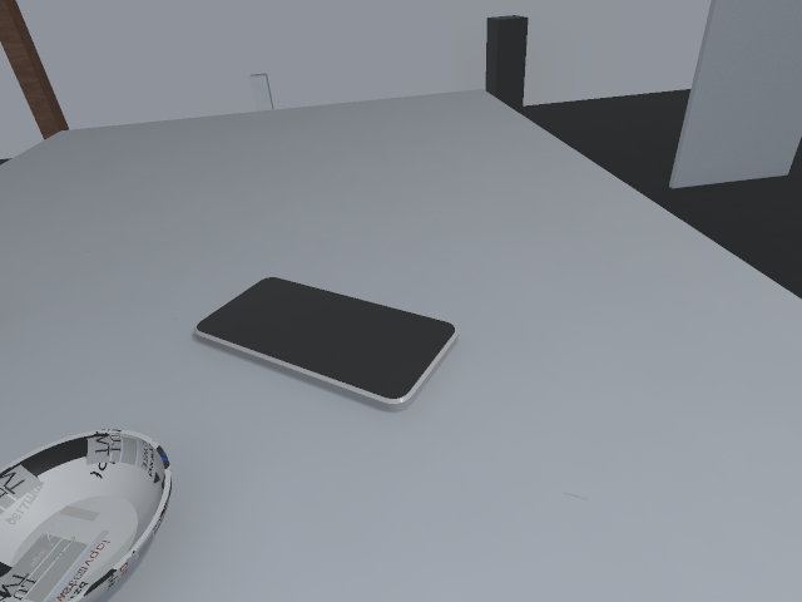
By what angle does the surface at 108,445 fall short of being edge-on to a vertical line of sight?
29 deg.
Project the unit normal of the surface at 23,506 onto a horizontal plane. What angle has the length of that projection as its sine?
42 deg.
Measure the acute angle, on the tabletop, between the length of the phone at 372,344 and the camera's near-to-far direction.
58 deg.
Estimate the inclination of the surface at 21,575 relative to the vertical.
90 deg.
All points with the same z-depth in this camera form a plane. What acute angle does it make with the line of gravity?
33 deg.
